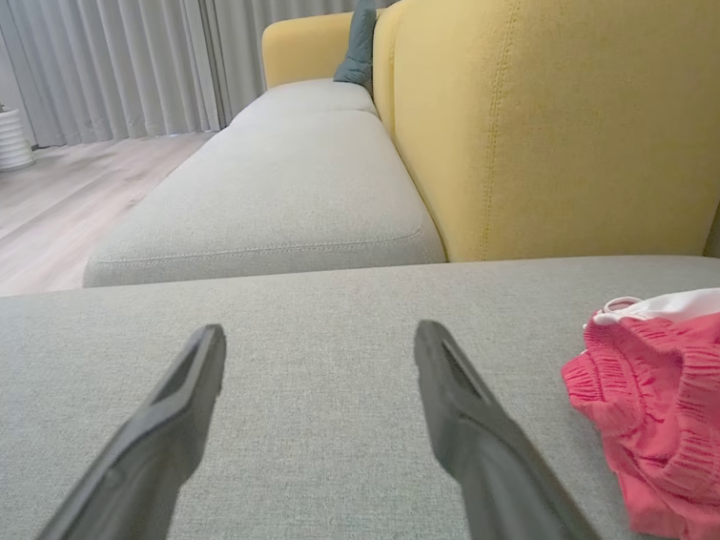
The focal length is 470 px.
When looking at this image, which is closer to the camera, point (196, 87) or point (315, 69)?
point (315, 69)

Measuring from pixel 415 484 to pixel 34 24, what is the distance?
4.38 m

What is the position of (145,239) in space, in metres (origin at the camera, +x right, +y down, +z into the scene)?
(-0.329, -0.047, 0.697)

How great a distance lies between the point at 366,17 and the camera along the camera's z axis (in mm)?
2256

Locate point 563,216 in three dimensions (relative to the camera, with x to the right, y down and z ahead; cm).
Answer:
(24.4, -6.4, 59.7)

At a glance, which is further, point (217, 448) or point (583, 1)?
point (583, 1)

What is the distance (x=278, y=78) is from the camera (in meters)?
2.77

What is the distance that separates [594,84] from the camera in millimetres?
533

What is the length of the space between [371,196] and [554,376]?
1.675 feet

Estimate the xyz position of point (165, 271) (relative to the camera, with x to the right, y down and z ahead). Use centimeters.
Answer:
(-28.4, 0.2, 66.3)

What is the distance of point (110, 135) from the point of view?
3.69 metres

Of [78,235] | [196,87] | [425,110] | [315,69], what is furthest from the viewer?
[196,87]

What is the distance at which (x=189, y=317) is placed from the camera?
16.35 inches

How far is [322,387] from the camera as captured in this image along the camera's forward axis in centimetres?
31.5

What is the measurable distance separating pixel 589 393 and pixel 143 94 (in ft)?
13.24

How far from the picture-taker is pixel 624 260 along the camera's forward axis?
0.51 meters

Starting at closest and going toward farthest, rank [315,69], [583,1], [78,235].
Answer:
[583,1], [78,235], [315,69]

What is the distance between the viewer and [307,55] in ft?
8.77

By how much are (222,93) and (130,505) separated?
12.956 ft

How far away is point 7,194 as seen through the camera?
2410 millimetres

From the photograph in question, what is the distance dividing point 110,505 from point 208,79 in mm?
3912

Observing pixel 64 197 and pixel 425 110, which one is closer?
pixel 425 110

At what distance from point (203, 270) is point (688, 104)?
0.62 metres
